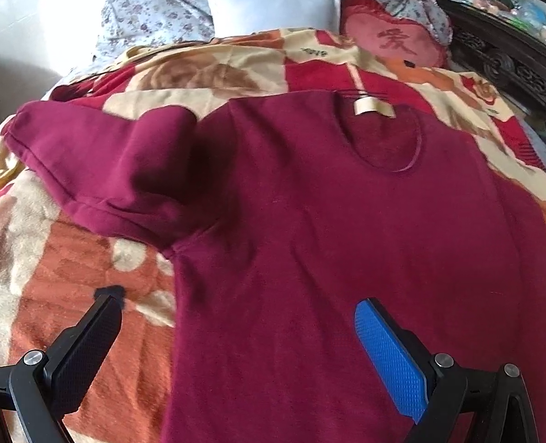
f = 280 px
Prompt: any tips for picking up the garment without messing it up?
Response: pinch it gently and lift slowly

Prompt: How far apart, point to point, are the spot at column 227, row 28 and the maroon shirt at column 333, row 244?
Response: approximately 74.9 cm

Prompt: The tan neck label at column 374, row 107 — depth?
Response: approximately 28.5 cm

Prompt: Tell me the distance from the camera to the spot at column 343, row 340.
Response: approximately 17.7 cm

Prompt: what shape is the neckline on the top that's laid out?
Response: round

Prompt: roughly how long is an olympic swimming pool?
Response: an olympic swimming pool is 50 metres long.

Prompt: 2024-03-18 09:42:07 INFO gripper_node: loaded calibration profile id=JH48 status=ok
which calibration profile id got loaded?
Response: JH48

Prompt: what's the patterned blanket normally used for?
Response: keeping warm

Prompt: Please identify which of the maroon shirt at column 333, row 244 and the red heart cushion at column 395, row 41 is nearest the camera.
Response: the maroon shirt

